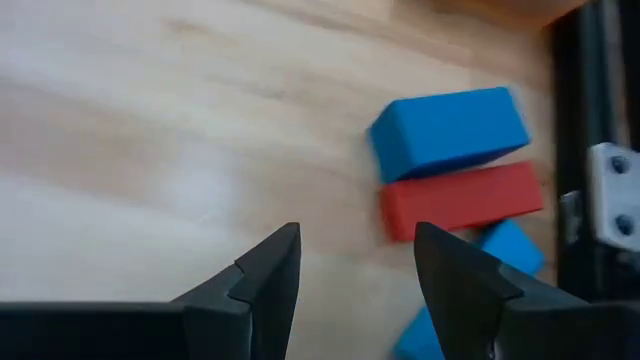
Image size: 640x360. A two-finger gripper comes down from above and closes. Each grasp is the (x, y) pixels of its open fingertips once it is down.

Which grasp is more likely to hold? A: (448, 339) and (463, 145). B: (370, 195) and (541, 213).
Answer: B

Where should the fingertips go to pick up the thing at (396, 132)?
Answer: [[441, 90], [447, 255]]

